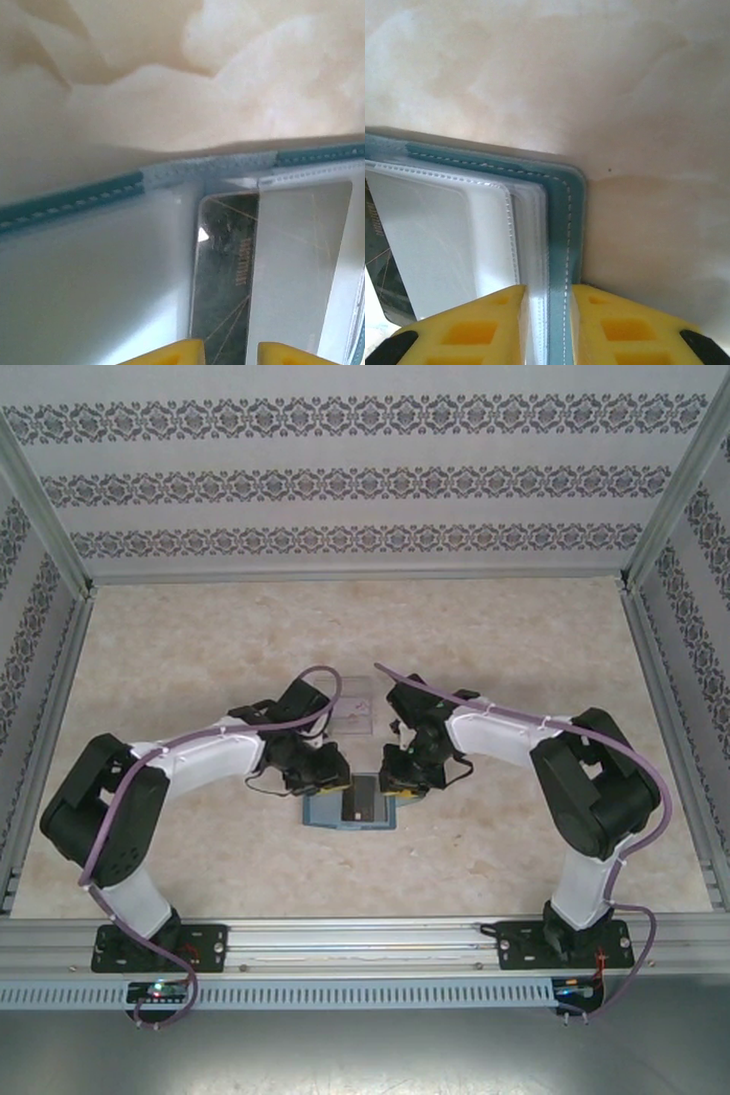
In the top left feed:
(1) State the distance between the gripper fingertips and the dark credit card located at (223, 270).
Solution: About 2.7 cm.
